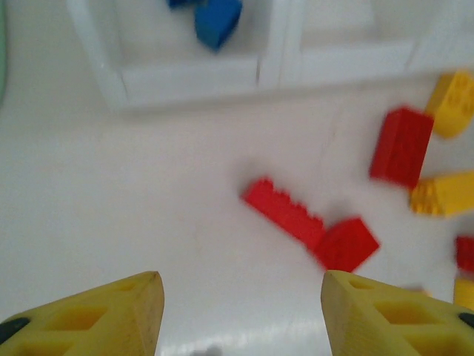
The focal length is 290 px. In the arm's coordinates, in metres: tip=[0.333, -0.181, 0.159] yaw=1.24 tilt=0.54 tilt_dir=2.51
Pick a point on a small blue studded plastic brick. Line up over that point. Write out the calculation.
Small blue studded plastic brick: at (216, 18)
Going straight down, the gripper lands at: (210, 233)
Offset right in the image ≈ 0.003 m
Offset up in the image ≈ 0.155 m
Image right, in the arm's axes = (cos(yaw), sin(yaw)) = (cos(1.24), sin(1.24)) = (0.325, 0.946)
Image up, in the arm's axes = (-sin(yaw), cos(yaw)) = (-0.946, 0.325)
Move = offset right · image right + offset up · image up = 0.003 · (0.325, 0.946) + 0.155 · (-0.946, 0.325) = (-0.146, 0.053) m
New position = tip + move = (0.333, -0.181) + (-0.146, 0.053) = (0.187, -0.128) m
Distance to move = √((-0.146)² + 0.053²) = 0.155 m
Lined up to begin with (within 0.02 m)? 0.155 ≥ 0.02, so no
